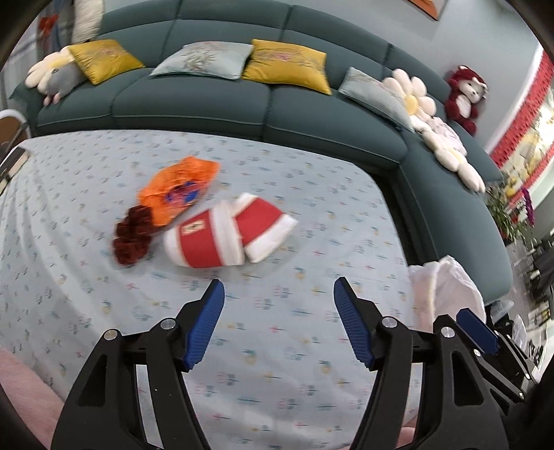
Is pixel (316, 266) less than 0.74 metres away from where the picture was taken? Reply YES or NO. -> YES
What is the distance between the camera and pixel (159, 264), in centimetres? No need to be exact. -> 25
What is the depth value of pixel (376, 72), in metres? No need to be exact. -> 1.05
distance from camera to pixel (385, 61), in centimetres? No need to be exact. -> 101
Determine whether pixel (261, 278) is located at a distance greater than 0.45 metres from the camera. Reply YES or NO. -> NO
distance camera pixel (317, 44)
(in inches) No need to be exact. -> 37
